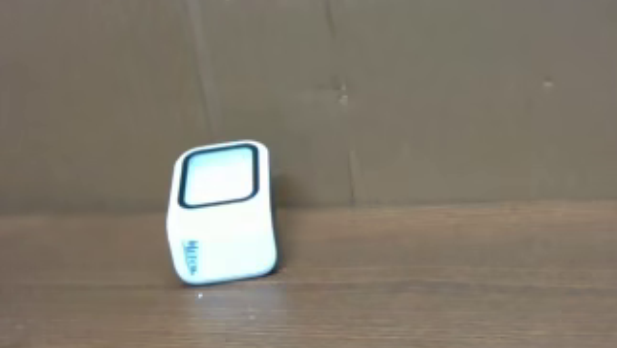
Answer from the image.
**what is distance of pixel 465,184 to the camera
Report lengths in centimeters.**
60.8

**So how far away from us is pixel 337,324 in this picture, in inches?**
17.6

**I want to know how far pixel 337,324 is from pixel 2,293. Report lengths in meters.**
0.336

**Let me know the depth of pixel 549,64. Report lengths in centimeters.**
54.5

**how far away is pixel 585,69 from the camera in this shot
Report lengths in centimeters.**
53.7

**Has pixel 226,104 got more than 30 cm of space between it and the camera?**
Yes

